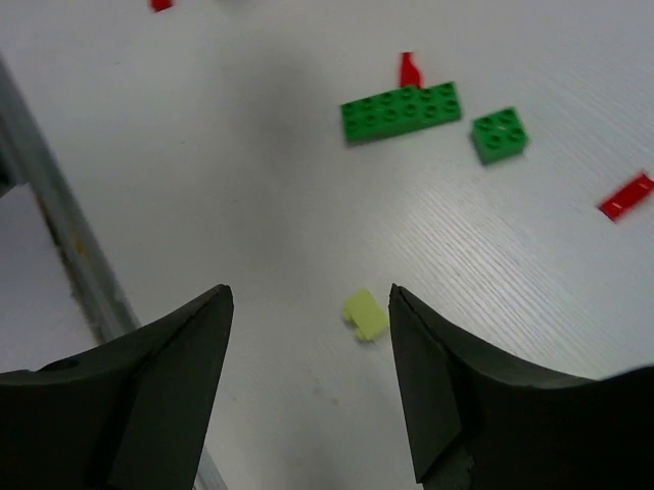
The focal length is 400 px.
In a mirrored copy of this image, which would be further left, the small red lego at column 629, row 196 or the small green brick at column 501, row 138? the small red lego
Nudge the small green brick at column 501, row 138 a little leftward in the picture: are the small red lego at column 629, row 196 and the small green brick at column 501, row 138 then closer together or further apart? further apart
